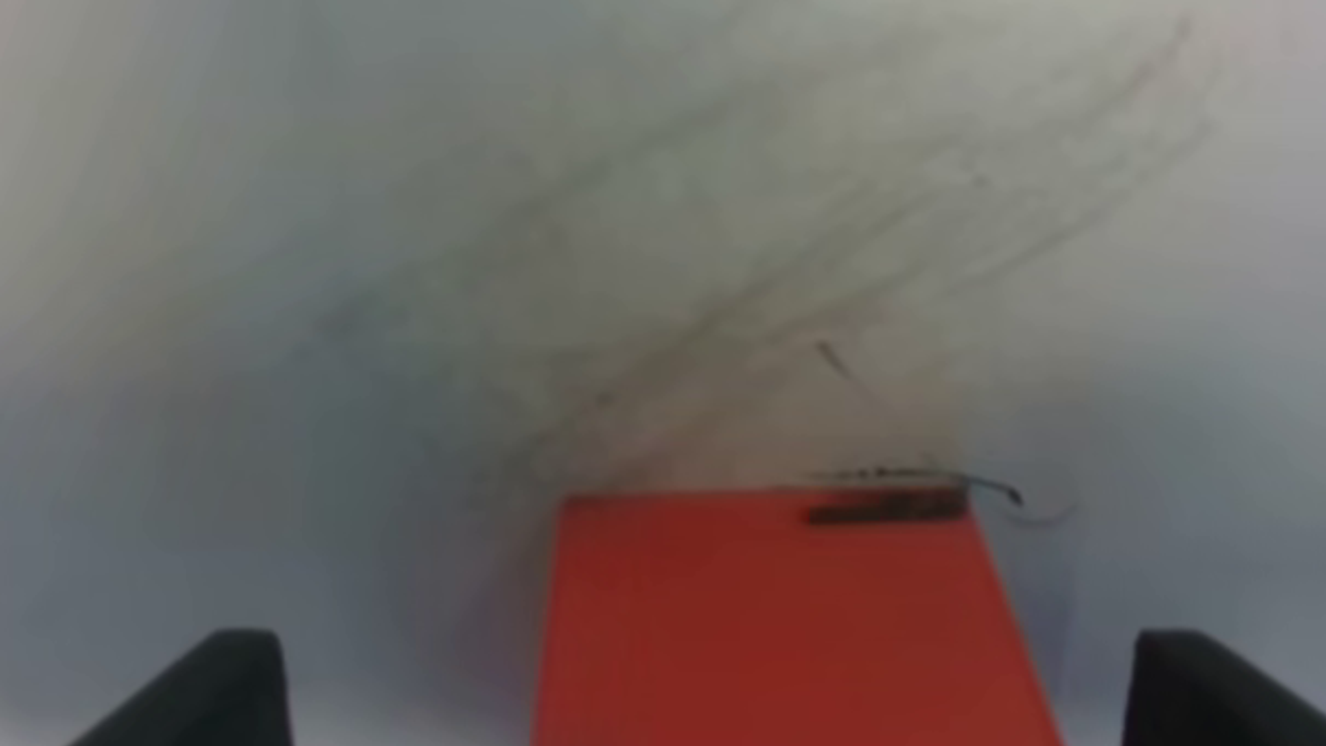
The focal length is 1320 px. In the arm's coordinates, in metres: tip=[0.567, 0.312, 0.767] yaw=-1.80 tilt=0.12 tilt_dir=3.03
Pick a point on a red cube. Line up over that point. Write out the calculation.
Red cube: at (788, 685)
Where the gripper would land: (711, 578)
Offset right in the picture ≈ 0.006 m
Offset up in the picture ≈ 0.012 m (measured parallel to the ground, though from here the point appears below the landing spot)
Picture right, in the arm's axes = (cos(yaw), sin(yaw)) = (cos(-1.80), sin(-1.80)) = (-0.227, -0.974)
Picture up, in the arm's axes = (-sin(yaw), cos(yaw)) = (0.974, -0.227)
Move = offset right × picture right + offset up × picture up = 0.006 × (-0.227, -0.974) + 0.012 × (0.974, -0.227) = (0.010, -0.009) m
New position = tip + move = (0.567, 0.312) + (0.010, -0.009) = (0.577, 0.303) m
Length of the move = √(0.010² + (-0.009)²) = 0.013 m
Already lined up (within 0.02 m)? 0.013 < 0.02, so yes
